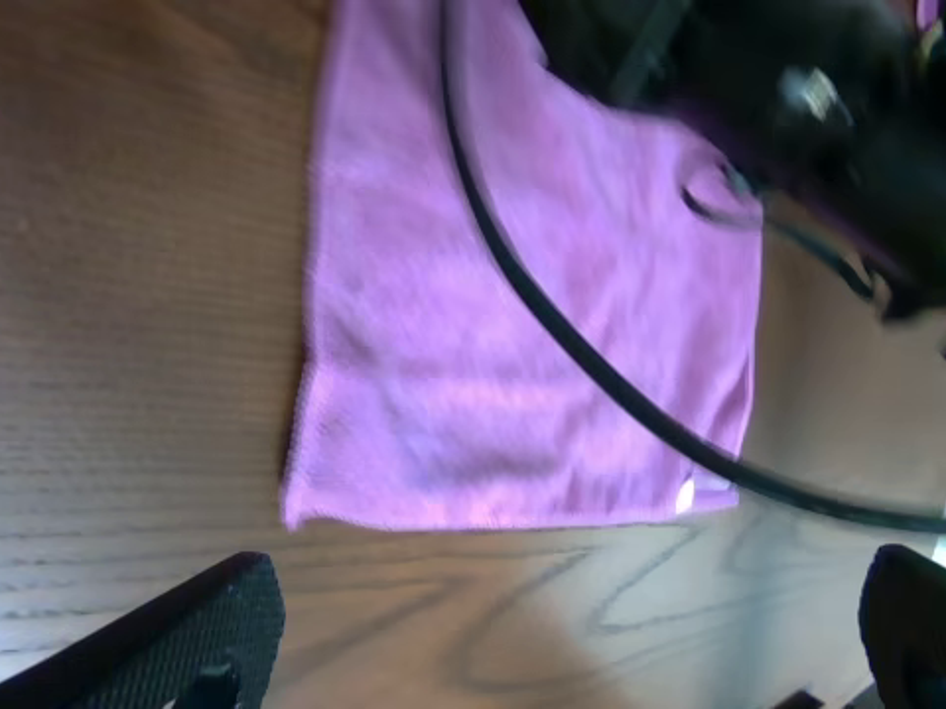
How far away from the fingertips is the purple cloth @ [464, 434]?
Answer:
17.7 cm in a straight line.
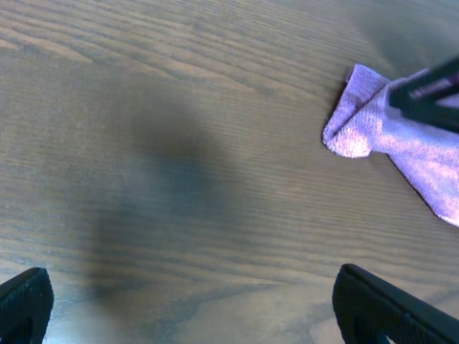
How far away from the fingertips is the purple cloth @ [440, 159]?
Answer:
37.2 cm in a straight line.
